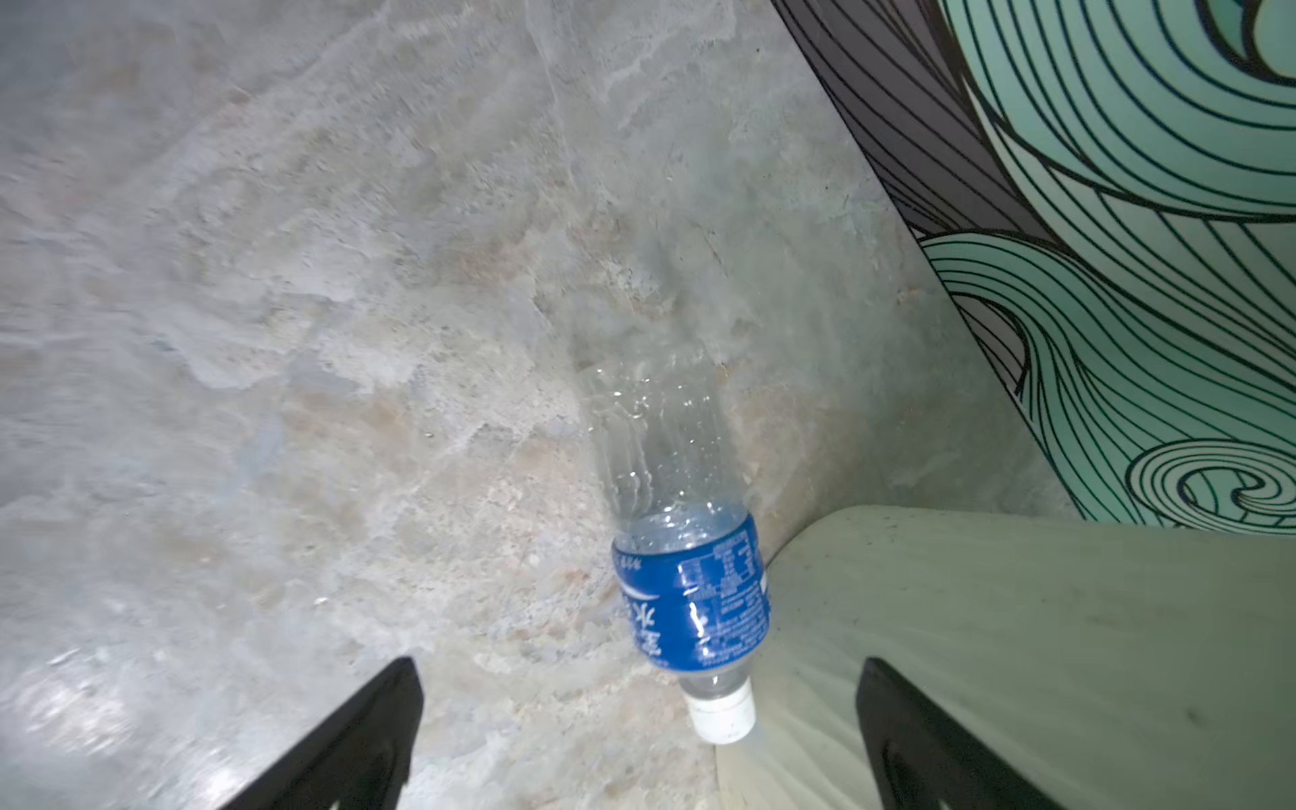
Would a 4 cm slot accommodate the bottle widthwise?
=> No
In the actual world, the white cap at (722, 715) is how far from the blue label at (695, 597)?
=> 5.9 cm
